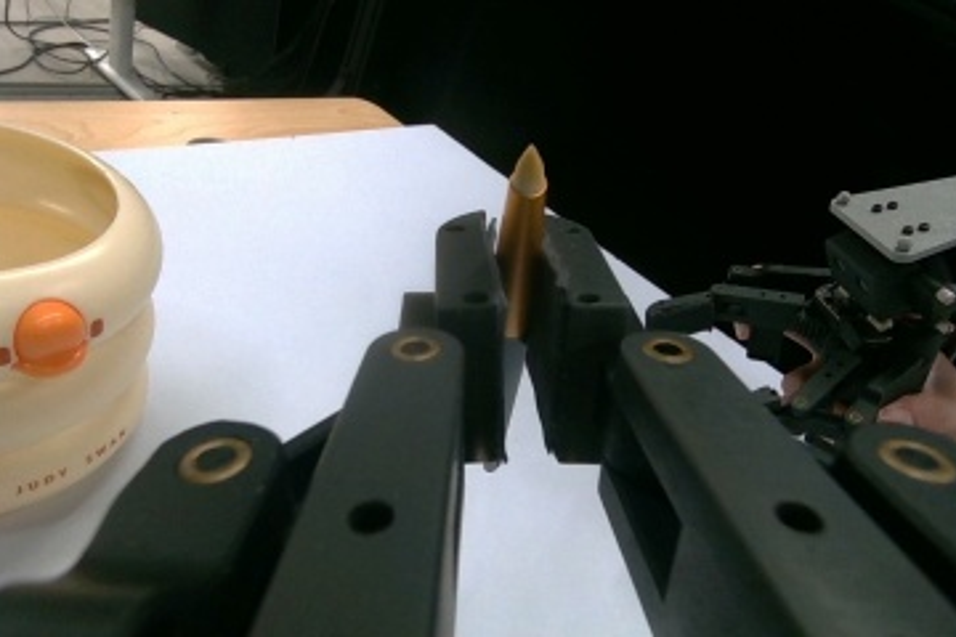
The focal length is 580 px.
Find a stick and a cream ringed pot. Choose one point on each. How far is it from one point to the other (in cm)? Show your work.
Stick: at (519, 240), depth ≈ 10.1 cm
Cream ringed pot: at (6, 330), depth ≈ 14.3 cm
Difference in the image plane ≈ 12.6 cm
Depth difference = 14.3 - 10.1 = 4.2 cm
Straight-line distance = √(difference in the image plane² + depth difference²) = √(12.6² + 4.2²) = 13.3 cm
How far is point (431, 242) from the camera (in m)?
0.443
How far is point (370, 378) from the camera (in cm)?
7.2
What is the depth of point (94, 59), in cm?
175.1
